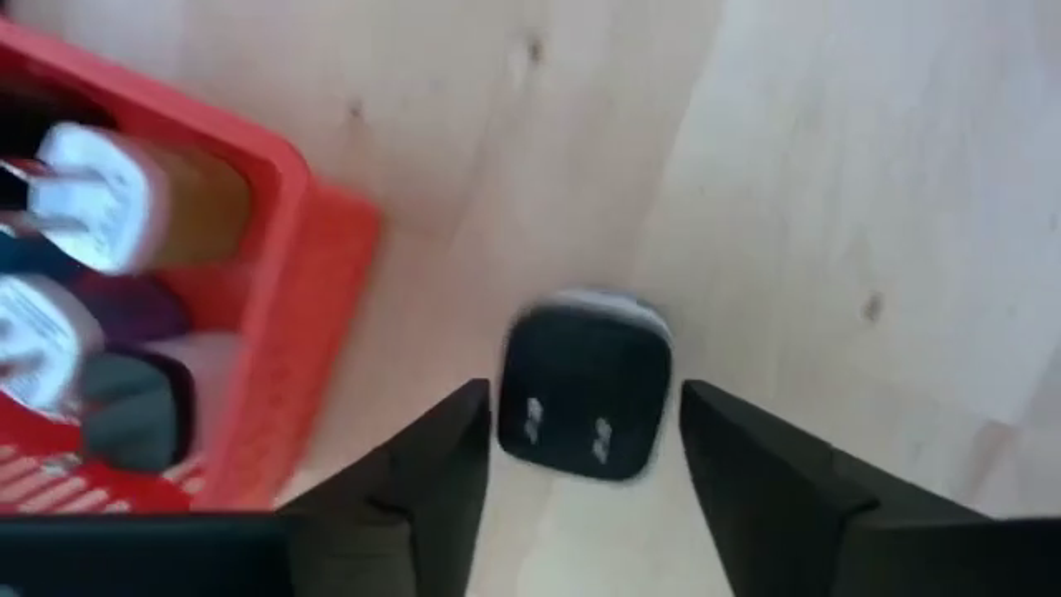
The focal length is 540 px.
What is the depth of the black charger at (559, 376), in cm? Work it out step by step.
Real span: about 3.1 cm
Edge pixels: (502, 365), (665, 398)
Span in the image = sqrt((665 - 502)^2 + (398 - 365)^2) = 166 px
Distance from the camera = focal length * real span / span in the image = 540 * 3.1 / 166 = 10.1 cm
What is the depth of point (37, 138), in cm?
13.6
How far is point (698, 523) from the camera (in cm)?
13.1
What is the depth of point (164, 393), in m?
0.119
